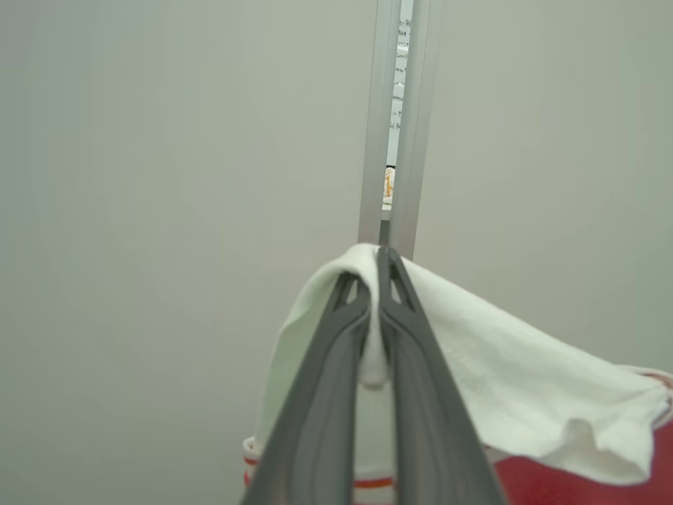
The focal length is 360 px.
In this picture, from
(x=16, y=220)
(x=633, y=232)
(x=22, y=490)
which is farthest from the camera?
(x=633, y=232)

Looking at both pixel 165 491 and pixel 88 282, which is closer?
pixel 88 282

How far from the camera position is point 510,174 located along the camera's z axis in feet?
1.595

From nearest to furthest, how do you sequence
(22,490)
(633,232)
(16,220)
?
1. (16,220)
2. (22,490)
3. (633,232)

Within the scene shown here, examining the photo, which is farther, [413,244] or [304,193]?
[413,244]

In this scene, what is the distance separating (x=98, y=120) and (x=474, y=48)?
0.459 metres

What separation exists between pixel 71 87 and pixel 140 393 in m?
0.363

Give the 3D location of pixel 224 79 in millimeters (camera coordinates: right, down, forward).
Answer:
(-126, -196, 396)

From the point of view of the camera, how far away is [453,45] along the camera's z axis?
1.417ft

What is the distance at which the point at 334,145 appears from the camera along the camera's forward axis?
1.428 ft

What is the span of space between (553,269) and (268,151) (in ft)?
1.519

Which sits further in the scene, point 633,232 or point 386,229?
point 633,232

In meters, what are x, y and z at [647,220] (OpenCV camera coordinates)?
(0.526, -0.053, 0.551)

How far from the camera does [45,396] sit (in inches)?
17.05

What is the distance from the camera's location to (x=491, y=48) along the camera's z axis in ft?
1.447

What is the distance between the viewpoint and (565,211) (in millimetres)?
516

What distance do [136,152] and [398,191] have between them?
315mm

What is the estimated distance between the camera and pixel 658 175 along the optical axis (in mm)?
535

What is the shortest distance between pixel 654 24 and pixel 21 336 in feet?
3.114

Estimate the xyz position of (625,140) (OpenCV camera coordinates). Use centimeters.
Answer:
(45.3, -17.5, 50.8)

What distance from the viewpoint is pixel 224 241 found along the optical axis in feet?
1.424

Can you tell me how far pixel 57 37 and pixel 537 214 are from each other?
0.633 metres

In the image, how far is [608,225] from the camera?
0.537 metres
